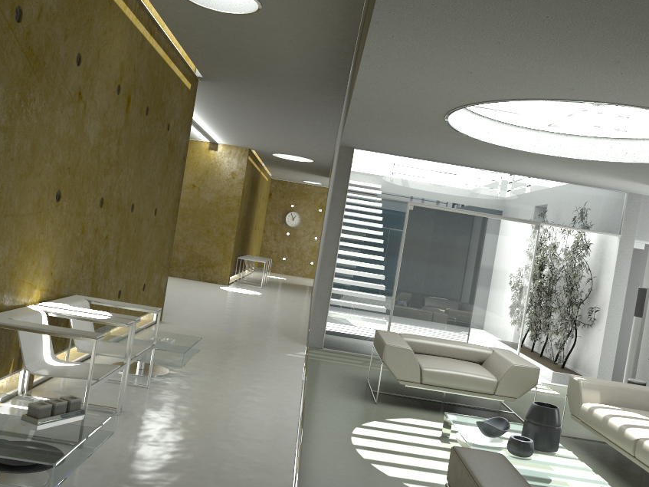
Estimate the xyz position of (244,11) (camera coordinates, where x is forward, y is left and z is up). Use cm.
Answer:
(603, 70, 205)

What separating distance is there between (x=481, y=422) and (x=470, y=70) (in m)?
2.47

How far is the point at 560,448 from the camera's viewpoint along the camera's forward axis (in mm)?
4938

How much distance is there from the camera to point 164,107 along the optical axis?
7647 mm

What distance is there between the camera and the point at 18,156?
4.25m

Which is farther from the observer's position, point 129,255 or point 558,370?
point 558,370

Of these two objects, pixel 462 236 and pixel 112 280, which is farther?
pixel 462 236

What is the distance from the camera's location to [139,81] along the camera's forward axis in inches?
258

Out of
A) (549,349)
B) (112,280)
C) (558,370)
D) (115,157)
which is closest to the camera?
(115,157)

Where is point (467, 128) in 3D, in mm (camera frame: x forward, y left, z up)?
(6804, -1432, 1148)

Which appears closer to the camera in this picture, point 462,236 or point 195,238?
point 462,236

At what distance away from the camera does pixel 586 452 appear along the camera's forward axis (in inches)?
225

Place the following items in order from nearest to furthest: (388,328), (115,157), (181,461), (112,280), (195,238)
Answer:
(181,461) < (115,157) < (112,280) < (388,328) < (195,238)

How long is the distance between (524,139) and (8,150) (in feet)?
16.6

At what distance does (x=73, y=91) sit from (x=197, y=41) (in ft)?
8.42

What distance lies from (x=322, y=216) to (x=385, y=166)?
15.1 m

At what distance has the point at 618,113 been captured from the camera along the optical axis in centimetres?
615

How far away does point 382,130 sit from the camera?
738 centimetres

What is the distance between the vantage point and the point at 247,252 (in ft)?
64.9

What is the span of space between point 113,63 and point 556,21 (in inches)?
148

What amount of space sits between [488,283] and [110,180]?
514cm

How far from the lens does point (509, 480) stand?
9.08ft

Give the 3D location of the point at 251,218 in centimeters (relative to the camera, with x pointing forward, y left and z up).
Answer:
(1938, 207, 70)
